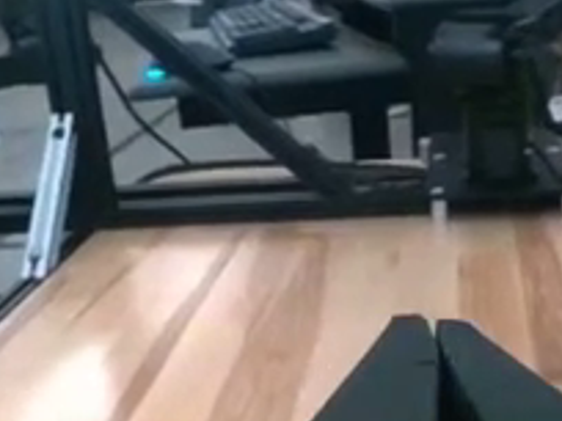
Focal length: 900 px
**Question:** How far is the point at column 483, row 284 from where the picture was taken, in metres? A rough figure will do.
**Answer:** About 0.60 m.

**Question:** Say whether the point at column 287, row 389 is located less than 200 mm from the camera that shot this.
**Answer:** No.

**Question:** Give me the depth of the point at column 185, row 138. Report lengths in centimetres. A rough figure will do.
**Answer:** Estimated at 84 cm.

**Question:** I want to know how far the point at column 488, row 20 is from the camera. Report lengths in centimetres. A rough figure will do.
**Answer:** Close to 70 cm.

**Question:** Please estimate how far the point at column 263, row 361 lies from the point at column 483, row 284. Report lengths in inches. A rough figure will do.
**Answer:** Best guess: 7 in.

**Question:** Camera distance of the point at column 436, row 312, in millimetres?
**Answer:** Maybe 570 mm.

